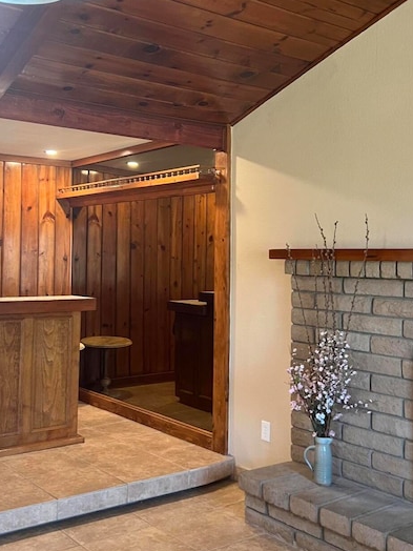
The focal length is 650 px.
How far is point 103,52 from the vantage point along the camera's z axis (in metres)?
3.08

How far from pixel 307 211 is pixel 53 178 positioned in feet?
9.69

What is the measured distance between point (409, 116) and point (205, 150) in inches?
85.1

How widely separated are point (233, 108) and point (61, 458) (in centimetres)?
246

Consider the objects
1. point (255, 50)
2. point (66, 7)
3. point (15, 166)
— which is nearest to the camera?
point (66, 7)

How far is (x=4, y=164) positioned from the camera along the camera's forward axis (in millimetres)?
5557

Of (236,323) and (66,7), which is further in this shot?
(236,323)

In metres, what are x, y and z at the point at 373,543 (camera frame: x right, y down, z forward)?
(0.71, 1.13, 2.84)

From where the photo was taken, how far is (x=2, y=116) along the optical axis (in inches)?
132

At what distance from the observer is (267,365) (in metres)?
4.00

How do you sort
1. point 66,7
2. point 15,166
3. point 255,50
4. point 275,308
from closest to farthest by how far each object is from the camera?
point 66,7, point 255,50, point 275,308, point 15,166

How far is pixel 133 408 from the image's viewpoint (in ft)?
17.3

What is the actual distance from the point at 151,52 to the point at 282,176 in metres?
1.12

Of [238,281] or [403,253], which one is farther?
[238,281]

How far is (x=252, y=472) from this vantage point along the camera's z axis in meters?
3.55

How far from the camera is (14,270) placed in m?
5.65

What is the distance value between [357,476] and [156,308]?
12.1 ft

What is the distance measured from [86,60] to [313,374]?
1948 mm

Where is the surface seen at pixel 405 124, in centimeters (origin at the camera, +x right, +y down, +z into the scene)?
(98, -74, 317)

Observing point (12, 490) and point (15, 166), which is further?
point (15, 166)

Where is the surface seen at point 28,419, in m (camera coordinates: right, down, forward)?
(-1.18, 0.95, 4.38)

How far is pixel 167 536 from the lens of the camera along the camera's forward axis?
3.40 metres

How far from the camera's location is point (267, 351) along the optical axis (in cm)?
400
